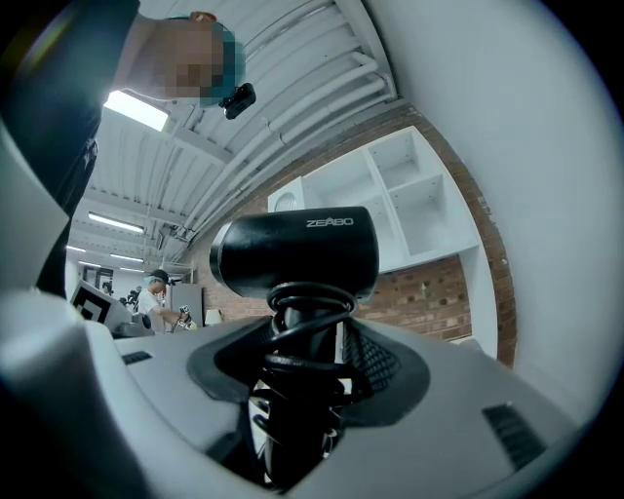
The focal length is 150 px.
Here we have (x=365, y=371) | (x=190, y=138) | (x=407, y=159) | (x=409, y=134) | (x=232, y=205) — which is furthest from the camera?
(x=232, y=205)

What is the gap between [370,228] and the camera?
98mm

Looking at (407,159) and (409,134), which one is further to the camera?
(407,159)

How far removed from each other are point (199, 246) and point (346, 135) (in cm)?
327.5

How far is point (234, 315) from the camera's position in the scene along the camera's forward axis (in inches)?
61.75

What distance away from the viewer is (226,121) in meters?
1.15

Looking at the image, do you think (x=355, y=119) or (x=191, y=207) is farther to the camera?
(x=191, y=207)

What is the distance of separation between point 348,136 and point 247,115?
106.0cm

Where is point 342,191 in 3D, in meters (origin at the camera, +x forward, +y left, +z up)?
(0.982, -0.227, 0.380)

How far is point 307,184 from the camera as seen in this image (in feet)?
3.03

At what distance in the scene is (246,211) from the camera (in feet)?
5.90

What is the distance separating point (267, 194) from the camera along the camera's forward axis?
5.266 feet

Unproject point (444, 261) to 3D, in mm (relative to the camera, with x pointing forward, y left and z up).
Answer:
(635, -728, -87)

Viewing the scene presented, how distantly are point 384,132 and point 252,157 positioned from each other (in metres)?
1.32

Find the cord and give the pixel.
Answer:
[304, 335]

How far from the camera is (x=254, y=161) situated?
1348 mm

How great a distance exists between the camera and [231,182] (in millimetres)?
1576

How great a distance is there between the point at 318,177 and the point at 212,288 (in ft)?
7.34
